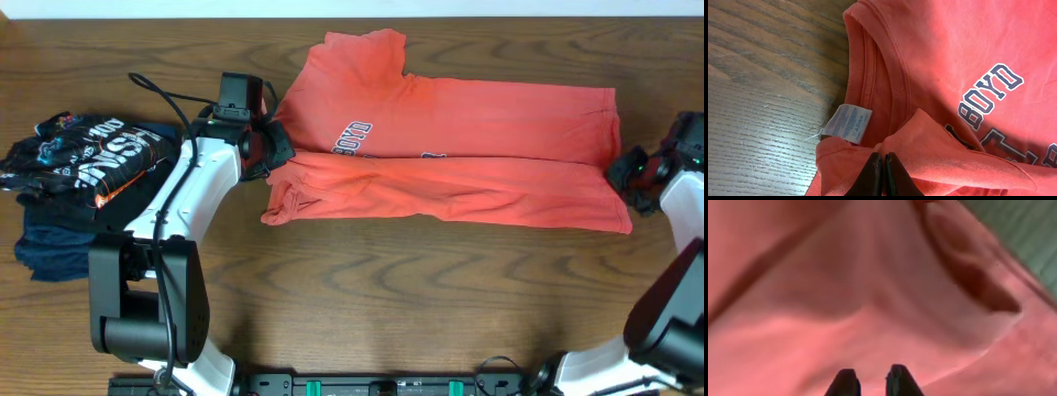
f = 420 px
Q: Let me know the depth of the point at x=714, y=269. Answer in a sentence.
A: I'd estimate 169 mm.
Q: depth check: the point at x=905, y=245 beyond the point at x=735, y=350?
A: no
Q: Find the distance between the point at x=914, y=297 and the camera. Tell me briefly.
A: Looks like 146 mm.
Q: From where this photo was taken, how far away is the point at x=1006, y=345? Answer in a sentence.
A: That's 149 mm.
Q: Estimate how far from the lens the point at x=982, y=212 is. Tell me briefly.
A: Somewhere near 141 mm.
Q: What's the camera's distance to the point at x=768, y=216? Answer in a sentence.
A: I'd say 158 mm.
